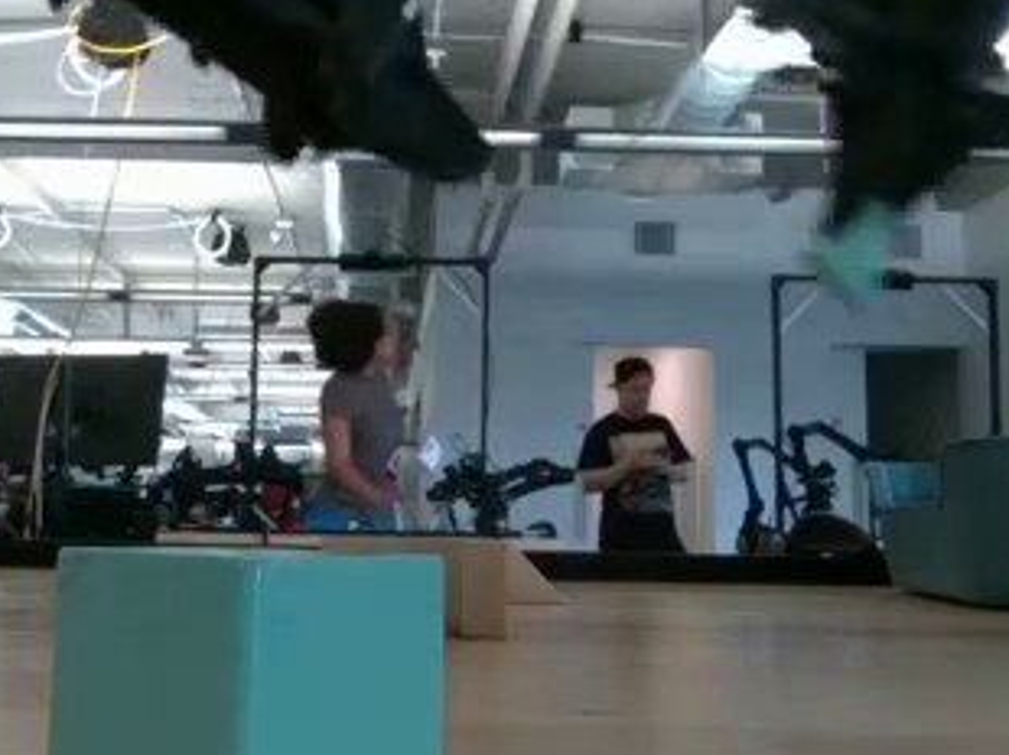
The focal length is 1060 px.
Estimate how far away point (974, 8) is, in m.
0.484
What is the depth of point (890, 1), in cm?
51.3
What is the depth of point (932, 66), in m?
0.513
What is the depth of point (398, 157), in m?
0.547
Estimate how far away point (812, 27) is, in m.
0.464
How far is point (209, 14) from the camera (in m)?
0.475
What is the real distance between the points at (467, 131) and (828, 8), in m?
0.164
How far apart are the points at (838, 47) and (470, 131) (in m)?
0.165
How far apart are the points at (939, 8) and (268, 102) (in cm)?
31.4
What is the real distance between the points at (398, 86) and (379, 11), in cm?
6.6
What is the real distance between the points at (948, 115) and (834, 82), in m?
0.063
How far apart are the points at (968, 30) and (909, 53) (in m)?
0.029
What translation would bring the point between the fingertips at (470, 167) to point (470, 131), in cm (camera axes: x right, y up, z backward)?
-0.3, 1.0, 3.1
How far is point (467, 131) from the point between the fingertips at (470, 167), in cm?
3.3
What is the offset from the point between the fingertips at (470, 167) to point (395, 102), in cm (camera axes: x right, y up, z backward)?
-3.9, 1.9, 4.6
